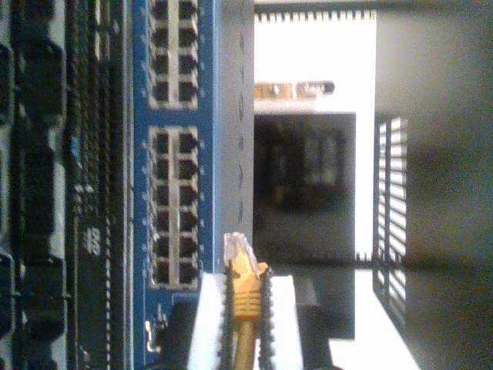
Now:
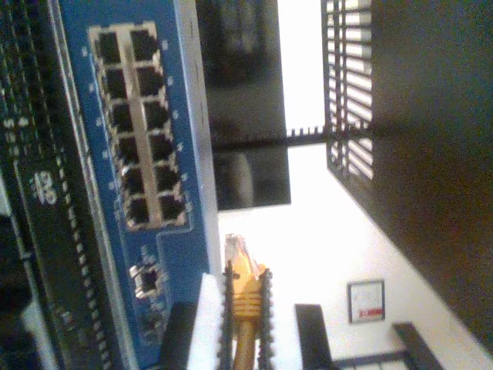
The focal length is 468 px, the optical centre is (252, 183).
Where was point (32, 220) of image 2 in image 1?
[79, 265]
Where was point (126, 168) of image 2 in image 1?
[158, 234]
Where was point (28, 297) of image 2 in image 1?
[59, 332]
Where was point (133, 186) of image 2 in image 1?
[161, 250]
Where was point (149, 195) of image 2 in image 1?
[172, 259]
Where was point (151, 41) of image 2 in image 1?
[193, 141]
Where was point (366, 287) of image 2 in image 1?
out of view
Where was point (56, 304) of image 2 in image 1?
[81, 342]
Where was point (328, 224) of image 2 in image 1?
out of view
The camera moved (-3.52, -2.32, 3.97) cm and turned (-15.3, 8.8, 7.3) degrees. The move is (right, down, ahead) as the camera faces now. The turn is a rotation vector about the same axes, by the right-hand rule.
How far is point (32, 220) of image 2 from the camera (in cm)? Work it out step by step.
Same point in image 1: (79, 265)
Lens distortion: small
Corrected for the turn = (79, 265) rotated by (15.3, -8.8, -7.3) degrees = (0, 168)
Parallax in y = 168 − 220 = -52 px
Pixels from centre = 168 − 183 = -15 px
Depth = (focal length × move down − pixels from centre × move ahead) / parallax = (468 × (-2.32) − (-15) × 3.97) / (-52) = (-1085.76 − (-59.55)) / (-52) = -1026.21 / (-52) = 19.7 cm
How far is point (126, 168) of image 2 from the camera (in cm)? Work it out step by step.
Same point in image 1: (158, 234)
Lens distortion: small
Corrected for the turn = (158, 234) rotated by (15.3, -8.8, -7.3) degrees = (79, 125)
Parallax in x = 79 − 126 = -47 px
Pixels from centre = 79 − 252 = -173 px
Depth = (focal length × move right − pixels from centre × move ahead) / parallax = (468 × (-3.52) − (-173) × 3.97) / (-47) = (-1647.36 − (-686.81)) / (-47) = -960.55 / (-47) = 20.4 cm
